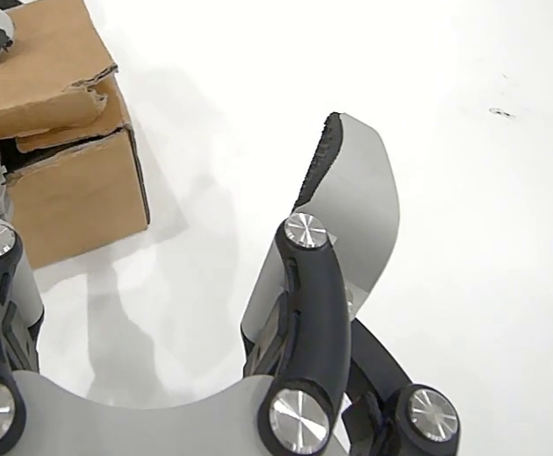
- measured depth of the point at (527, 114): 0.261 meters.
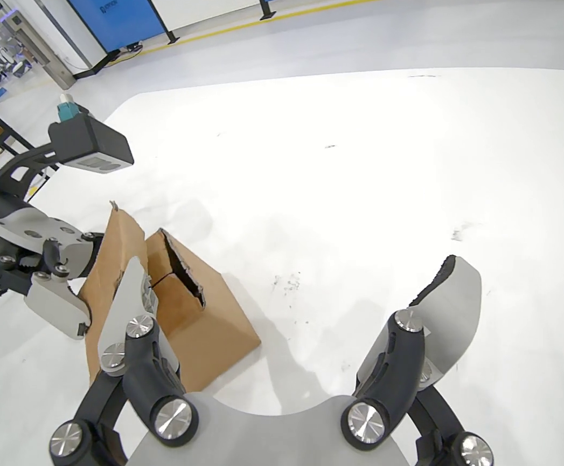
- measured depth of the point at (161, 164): 0.396 meters.
